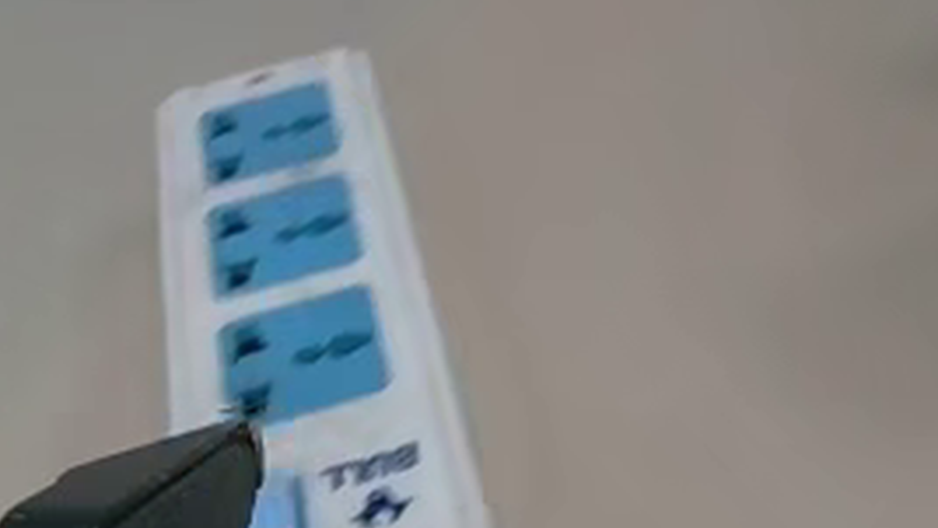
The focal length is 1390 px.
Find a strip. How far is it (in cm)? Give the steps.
Pixel: (309, 333)
Endpoints: (174, 418), (445, 347)
Span in the image = sqrt((445 - 174)^2 + (418 - 347)^2) = 280 px
Real span: about 5.7 cm
Distance = focal length * real span / span in the image = 1390 * 5.7 / 280 = 28.3 cm
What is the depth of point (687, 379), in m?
0.311
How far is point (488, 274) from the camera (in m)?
0.344
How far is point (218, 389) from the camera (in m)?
0.284
